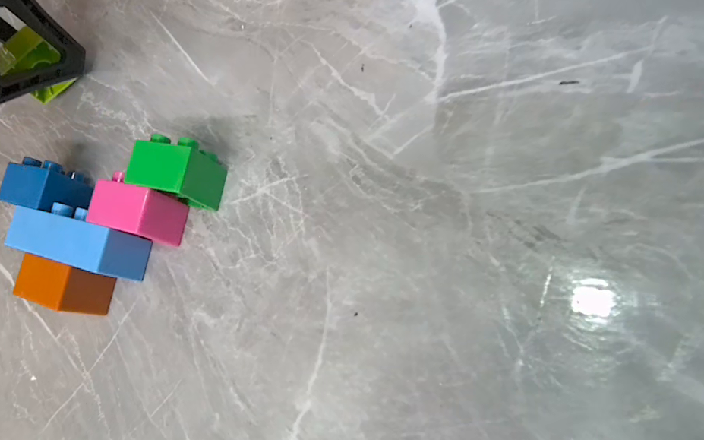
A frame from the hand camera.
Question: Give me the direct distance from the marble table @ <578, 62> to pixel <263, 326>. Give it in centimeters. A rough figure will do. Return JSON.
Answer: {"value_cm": 15}

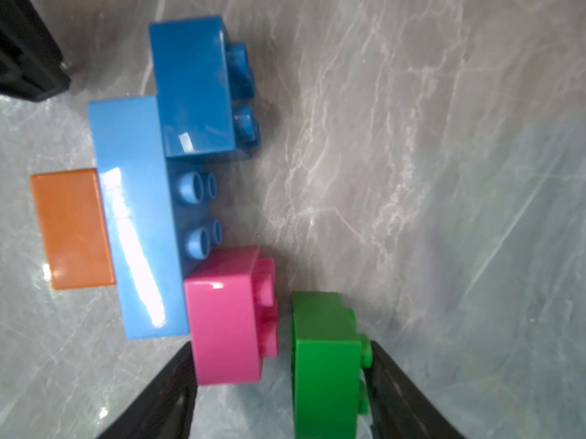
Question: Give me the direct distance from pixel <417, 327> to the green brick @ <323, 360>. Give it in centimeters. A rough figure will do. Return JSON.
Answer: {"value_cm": 6}

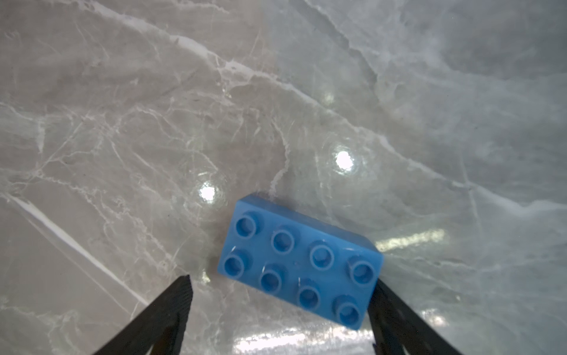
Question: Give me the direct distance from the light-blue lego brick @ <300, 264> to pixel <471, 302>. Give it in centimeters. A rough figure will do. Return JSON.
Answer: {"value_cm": 8}

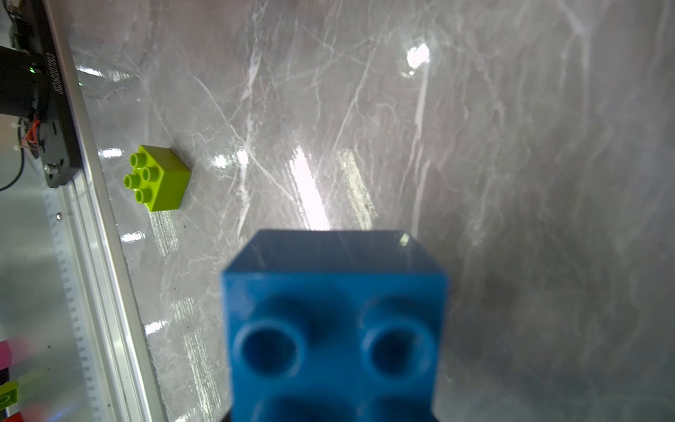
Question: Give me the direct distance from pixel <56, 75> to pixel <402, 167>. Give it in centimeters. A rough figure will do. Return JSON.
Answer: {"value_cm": 37}

